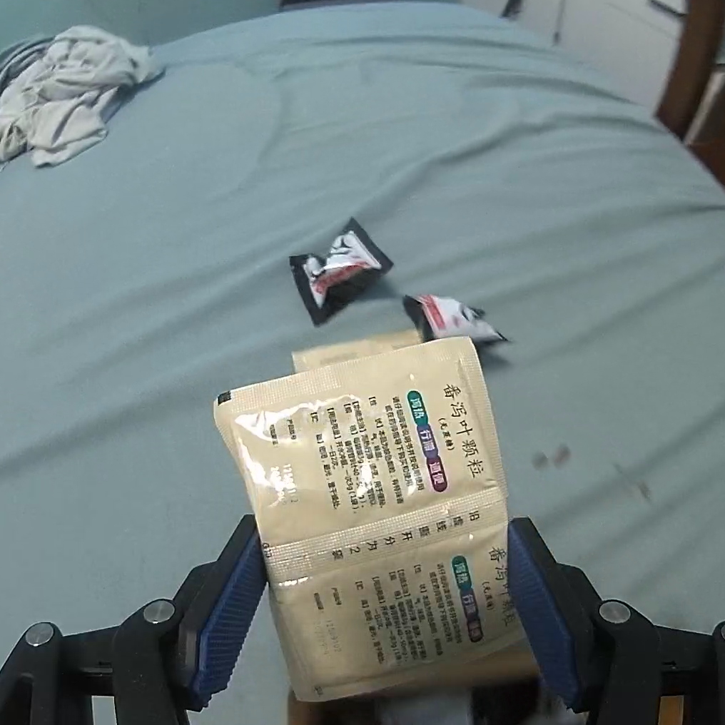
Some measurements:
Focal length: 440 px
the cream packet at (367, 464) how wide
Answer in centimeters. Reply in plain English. The width across the cream packet at (367, 464) works out to 6.6 centimeters.
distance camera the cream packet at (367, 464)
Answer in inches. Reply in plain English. From the lens, the cream packet at (367, 464) is about 4.3 inches away.
